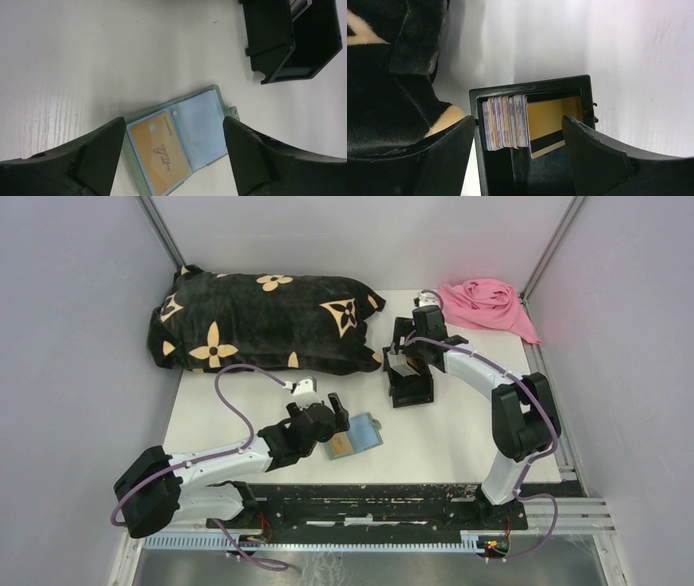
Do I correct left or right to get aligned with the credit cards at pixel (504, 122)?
Hmm, left.
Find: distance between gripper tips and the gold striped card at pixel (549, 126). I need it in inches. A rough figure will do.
Distance is 2 inches.
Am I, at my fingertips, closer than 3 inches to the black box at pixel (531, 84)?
yes
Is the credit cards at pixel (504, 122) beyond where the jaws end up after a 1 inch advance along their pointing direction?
no
